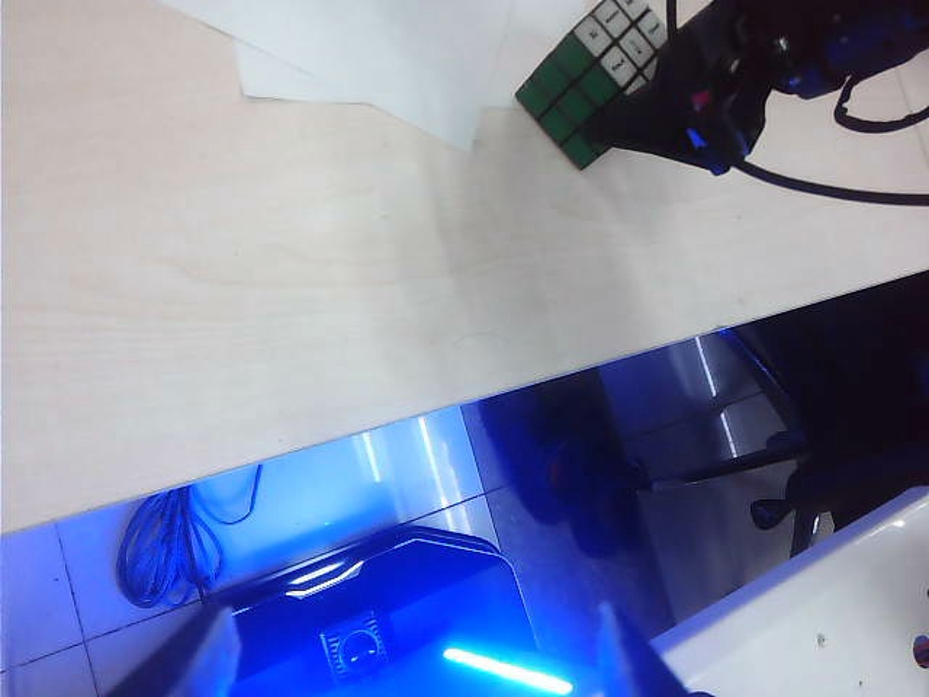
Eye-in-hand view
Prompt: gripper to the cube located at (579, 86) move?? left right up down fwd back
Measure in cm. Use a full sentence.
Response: The TCP reaches the cube located at (579, 86) after a tool-frame translation of 6.0 centimetres to the right, 3.3 centimetres up and 30.2 centimetres forward.

